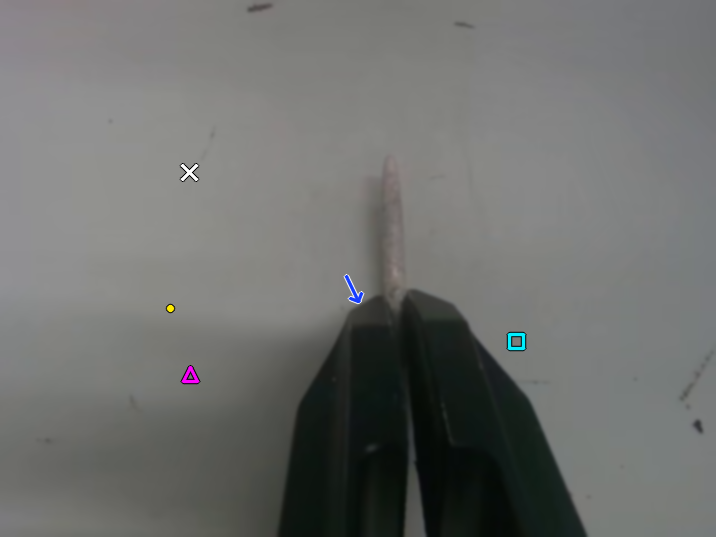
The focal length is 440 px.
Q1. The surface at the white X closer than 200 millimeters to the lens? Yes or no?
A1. Yes

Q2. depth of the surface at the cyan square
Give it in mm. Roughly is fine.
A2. 104 millimeters, roughly.

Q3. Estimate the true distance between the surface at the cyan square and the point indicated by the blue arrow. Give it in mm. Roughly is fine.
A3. Around 38 millimeters, point to point.

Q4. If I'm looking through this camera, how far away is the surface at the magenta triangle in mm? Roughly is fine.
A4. 98 millimeters.

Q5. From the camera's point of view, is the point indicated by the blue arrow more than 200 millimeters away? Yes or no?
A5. No

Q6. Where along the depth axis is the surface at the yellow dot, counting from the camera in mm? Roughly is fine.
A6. Estimated at 104 millimeters.

